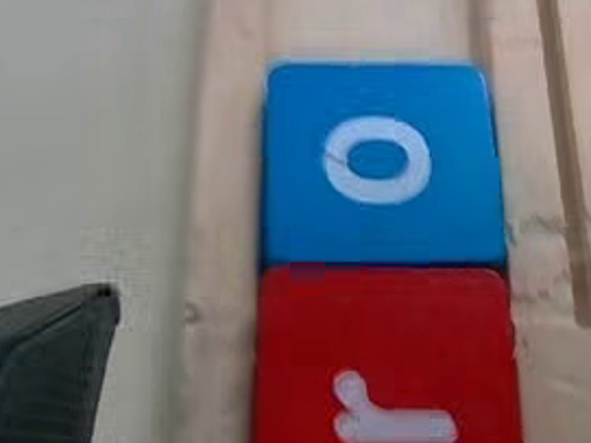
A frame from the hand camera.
Give an estimate of the distance between the surface at (254, 177) and the surface at (70, 310).
A. 33 mm
B. 55 mm
Answer: A.
If I drew a straight line from the surface at (184, 295) to the surface at (509, 387), how long would it be?
A. 22 mm
B. 42 mm
Answer: B.
Say the depth of the surface at (49, 258).
A. 176 mm
B. 119 mm
Answer: B.
Can you tell how far the surface at (480, 140) is from the camera?
A. 465 mm
B. 289 mm
C. 112 mm
D. 180 mm
Answer: C.
Compute the depth of the surface at (254, 177) in camera coordinates.
A. 115 mm
B. 71 mm
C. 44 mm
D. 27 mm
Answer: A.
How far does the camera sit from the surface at (184, 295)?
A. 222 mm
B. 110 mm
Answer: B.
Any idea how far the surface at (454, 223) is from the surface at (49, 258)?
A. 109 mm
B. 55 mm
Answer: B.
Depth to the surface at (70, 310), please.
A. 500 mm
B. 285 mm
C. 93 mm
D. 163 mm
Answer: C.
